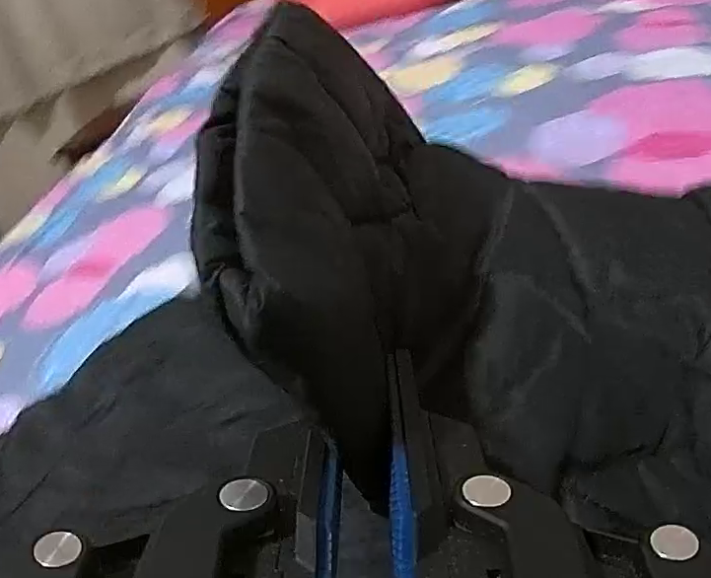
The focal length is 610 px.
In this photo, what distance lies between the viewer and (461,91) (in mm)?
658

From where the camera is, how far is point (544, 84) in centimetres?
60.1

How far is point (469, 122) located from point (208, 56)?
3.304 feet

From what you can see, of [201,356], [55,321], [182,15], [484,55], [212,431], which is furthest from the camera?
[182,15]

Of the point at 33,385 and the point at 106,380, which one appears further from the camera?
the point at 33,385

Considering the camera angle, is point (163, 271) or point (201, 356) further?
point (163, 271)

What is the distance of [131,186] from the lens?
79.0 cm

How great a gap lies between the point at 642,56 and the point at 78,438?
64.2 cm

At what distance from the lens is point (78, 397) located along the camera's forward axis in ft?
1.181

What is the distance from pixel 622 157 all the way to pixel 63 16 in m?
1.909

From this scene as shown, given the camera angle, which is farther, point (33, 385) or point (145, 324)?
point (33, 385)

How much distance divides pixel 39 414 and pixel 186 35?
66.14 inches

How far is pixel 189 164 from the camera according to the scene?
2.585 ft

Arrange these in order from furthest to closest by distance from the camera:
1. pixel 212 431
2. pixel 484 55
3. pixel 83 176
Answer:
pixel 83 176
pixel 484 55
pixel 212 431

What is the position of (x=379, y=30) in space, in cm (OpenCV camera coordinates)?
(4.4, -49.2, 108.3)

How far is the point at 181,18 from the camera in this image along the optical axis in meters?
1.681

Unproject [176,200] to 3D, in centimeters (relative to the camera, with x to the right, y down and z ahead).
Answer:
(-21.2, -10.1, 68.7)

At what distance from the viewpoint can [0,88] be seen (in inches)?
75.06

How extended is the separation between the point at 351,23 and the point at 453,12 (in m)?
0.260

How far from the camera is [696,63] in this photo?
1.711 feet

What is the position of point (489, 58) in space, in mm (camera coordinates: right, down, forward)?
(172, -291, 720)

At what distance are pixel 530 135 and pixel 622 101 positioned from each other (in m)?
0.100

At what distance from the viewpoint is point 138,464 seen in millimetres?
300
